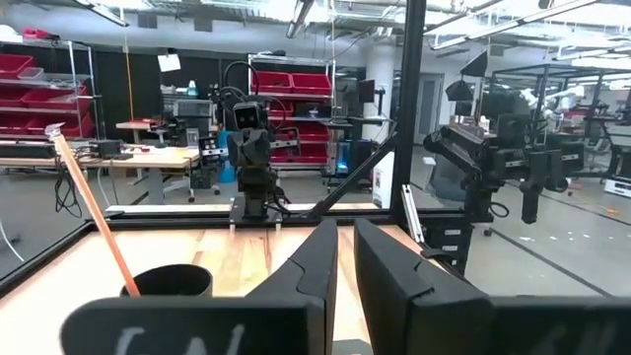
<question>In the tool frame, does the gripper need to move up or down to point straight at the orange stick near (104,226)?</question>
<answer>The gripper should go down.</answer>
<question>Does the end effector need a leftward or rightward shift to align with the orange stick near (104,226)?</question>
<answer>Left, that's it.</answer>
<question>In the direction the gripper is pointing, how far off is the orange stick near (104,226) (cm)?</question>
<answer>Estimated 13.8 cm.</answer>
